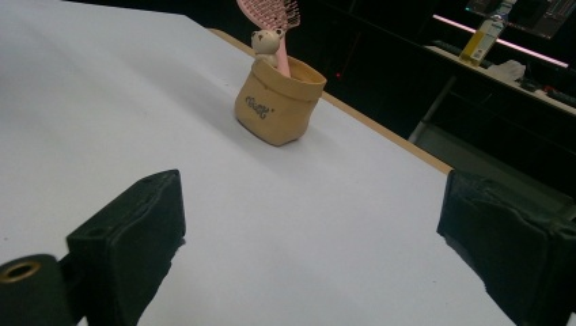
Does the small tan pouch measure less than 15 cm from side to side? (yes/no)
Yes.
